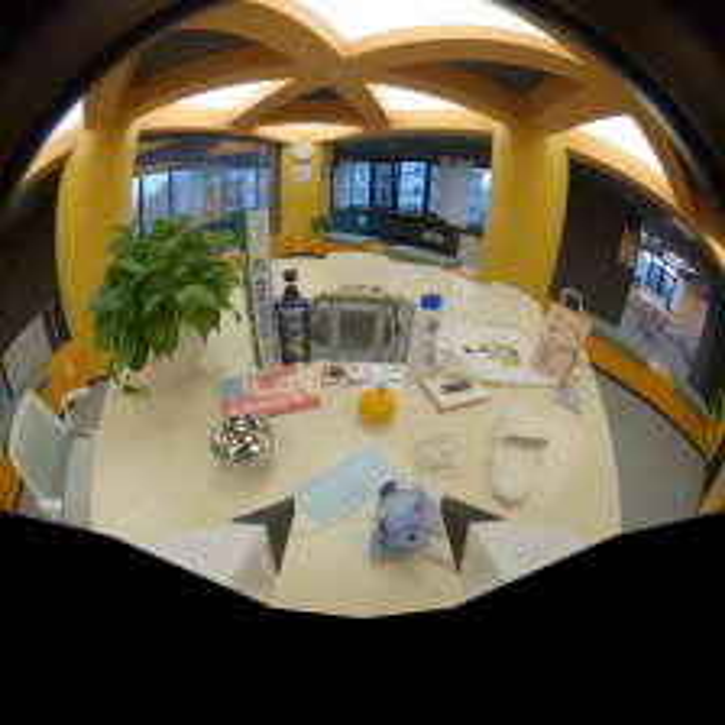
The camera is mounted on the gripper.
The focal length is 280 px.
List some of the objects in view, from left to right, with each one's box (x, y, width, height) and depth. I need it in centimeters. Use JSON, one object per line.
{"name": "green potted plant", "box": [87, 214, 156, 181], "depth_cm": 40.9}
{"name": "silver metal bowl", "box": [210, 414, 65, 62], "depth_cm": 44.0}
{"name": "red book", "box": [220, 362, 100, 56], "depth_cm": 58.4}
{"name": "dark blue bottle", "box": [275, 269, 36, 97], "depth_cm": 61.1}
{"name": "blue face mask", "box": [291, 447, 107, 81], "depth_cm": 43.6}
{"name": "green potted plant", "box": [307, 214, 26, 19], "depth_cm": 447.2}
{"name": "orange fruit", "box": [359, 388, 36, 36], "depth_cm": 51.9}
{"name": "blue plush toy", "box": [372, 482, 75, 75], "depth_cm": 32.0}
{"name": "white cable", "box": [414, 430, 42, 49], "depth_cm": 48.6}
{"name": "white slipper", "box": [492, 408, 55, 97], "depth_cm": 46.8}
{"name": "pink paper bag", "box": [531, 288, 61, 97], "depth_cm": 67.5}

